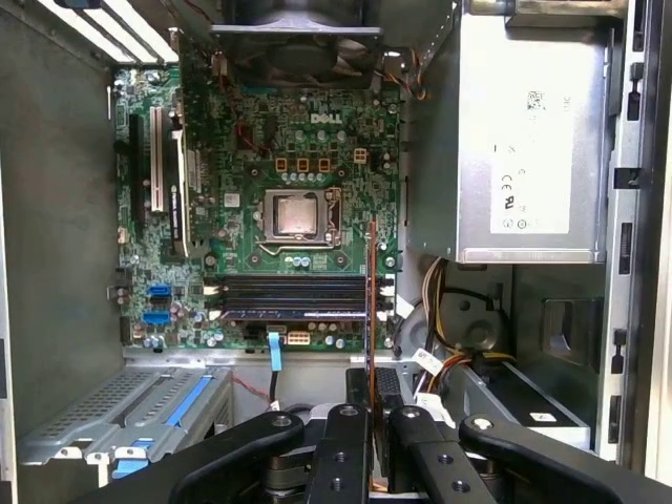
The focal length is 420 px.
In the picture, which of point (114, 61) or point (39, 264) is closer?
point (39, 264)

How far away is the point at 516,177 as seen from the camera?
0.718ft

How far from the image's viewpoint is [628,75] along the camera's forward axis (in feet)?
0.674

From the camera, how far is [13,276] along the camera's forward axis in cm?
24.7

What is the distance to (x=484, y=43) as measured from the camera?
21.3 centimetres

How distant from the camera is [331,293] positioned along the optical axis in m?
0.360

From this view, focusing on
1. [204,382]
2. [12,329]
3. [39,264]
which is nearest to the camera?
[12,329]

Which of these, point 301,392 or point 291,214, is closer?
point 291,214

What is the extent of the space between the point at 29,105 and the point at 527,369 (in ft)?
1.319

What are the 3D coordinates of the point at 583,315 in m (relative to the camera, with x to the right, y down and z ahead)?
(0.135, 0.032, 0.225)

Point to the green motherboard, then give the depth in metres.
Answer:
[242,135], 0.355 metres

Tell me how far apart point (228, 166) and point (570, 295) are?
0.281 m

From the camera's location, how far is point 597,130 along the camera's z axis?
21.7 centimetres

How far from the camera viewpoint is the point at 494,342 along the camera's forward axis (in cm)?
38.3

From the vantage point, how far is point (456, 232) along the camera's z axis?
222mm

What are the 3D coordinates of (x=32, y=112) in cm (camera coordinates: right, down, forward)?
(-19.5, -9.2, 26.3)

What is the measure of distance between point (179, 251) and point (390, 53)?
8.38 inches

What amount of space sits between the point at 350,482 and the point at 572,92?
0.733ft
